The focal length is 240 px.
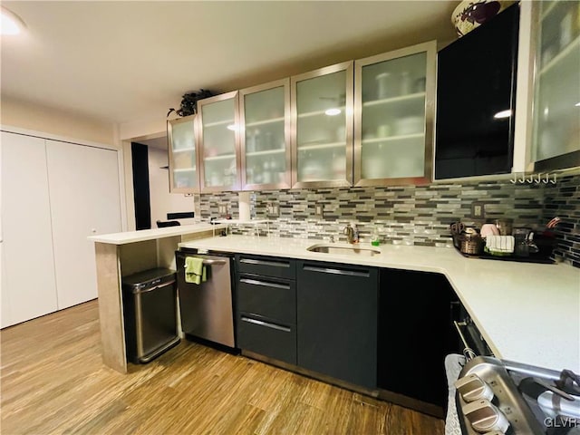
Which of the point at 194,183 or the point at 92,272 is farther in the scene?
the point at 92,272

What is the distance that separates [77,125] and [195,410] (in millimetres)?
3600

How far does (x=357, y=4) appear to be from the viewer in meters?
1.36

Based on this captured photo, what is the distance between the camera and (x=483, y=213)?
168 centimetres

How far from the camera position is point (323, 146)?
189cm

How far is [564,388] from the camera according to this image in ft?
1.56

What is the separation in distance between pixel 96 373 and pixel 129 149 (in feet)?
9.50

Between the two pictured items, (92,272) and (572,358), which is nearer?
(572,358)

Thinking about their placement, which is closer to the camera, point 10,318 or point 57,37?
point 57,37

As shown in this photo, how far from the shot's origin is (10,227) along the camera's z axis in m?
2.46

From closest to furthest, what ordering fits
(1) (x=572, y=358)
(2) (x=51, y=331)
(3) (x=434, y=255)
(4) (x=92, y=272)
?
(1) (x=572, y=358)
(3) (x=434, y=255)
(2) (x=51, y=331)
(4) (x=92, y=272)

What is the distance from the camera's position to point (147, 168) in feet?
12.7

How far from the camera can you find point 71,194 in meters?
2.90

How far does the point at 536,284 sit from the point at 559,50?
3.14ft

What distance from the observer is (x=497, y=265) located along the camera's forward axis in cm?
131

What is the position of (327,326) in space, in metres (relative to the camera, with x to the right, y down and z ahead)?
(0.25, 0.74, 1.61)

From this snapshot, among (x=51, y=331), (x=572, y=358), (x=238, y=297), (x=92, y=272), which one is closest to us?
(x=572, y=358)

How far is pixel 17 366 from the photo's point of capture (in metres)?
1.90

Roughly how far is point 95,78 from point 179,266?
1851mm

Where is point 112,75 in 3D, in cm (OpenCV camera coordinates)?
(-155, -124, 209)

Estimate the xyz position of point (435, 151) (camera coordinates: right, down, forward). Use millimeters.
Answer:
(918, -415, 1506)

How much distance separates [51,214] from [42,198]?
20 centimetres

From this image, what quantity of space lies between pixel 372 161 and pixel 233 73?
57.6 inches
